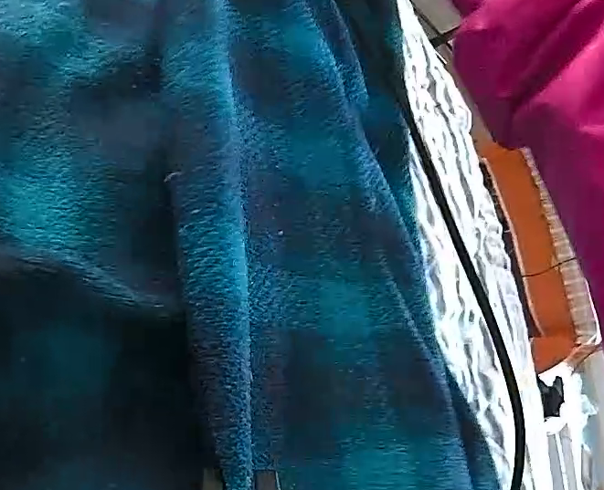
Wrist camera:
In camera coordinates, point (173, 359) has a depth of 13.5 centimeters.
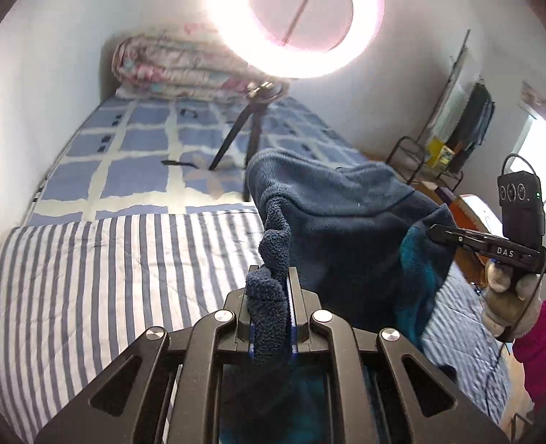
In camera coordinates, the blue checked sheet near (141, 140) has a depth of 44.6 centimeters.
